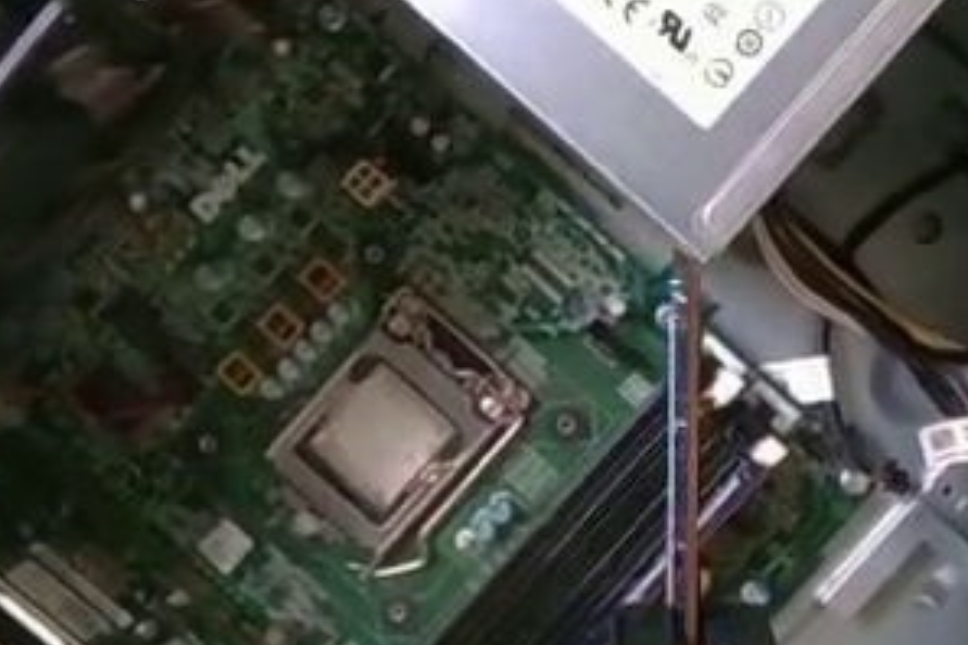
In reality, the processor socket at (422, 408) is 6.7 centimetres wide.
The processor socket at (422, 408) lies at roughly 37.4 centimetres from the camera.
